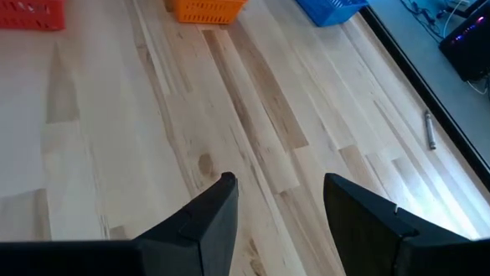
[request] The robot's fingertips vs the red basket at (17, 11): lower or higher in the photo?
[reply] lower
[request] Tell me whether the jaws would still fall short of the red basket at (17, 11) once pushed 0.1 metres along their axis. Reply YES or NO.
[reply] YES
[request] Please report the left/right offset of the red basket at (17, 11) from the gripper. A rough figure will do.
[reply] left by 0.28 metres
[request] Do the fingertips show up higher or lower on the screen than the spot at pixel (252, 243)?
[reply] higher
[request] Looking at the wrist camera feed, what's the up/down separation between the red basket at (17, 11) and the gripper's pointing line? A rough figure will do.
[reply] up by 0.08 metres
